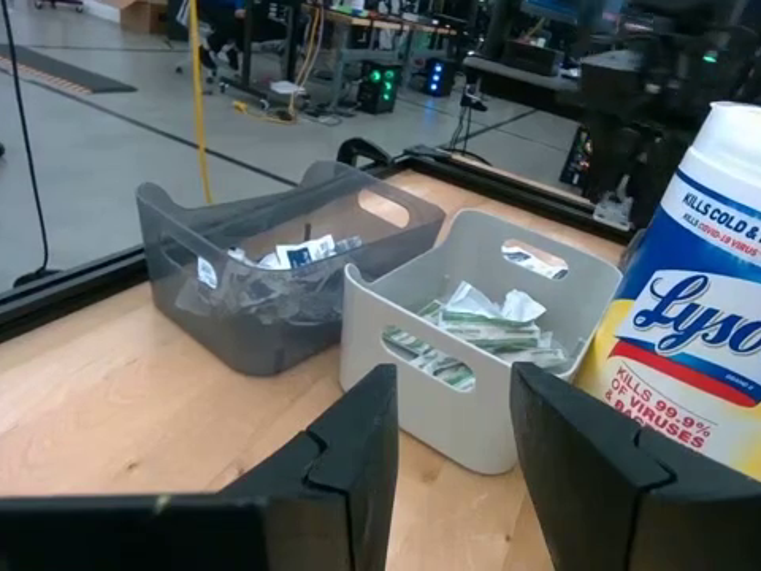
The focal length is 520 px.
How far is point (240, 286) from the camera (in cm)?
28.2
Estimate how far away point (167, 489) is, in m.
0.24
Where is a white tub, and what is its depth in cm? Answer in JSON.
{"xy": [757, 325], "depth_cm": 19.8}
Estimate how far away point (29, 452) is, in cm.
23.6
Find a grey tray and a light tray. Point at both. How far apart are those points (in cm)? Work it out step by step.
Grey tray: at (235, 318), depth ≈ 29.5 cm
Light tray: at (432, 405), depth ≈ 28.3 cm
Difference in the image plane ≈ 12.2 cm
Depth difference = 29.5 − 28.3 = 1.2 cm
Straight-line distance = √(difference in the image plane² + depth difference²) = √(12.2² + 1.2²) = 12.3 cm
